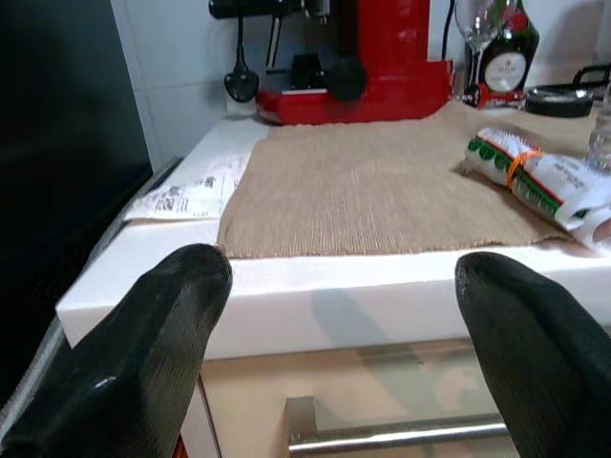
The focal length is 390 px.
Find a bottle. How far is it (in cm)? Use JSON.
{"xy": [508, 56], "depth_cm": 55.1}
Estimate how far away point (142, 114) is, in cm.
65.2
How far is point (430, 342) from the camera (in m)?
0.200
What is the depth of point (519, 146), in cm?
24.0
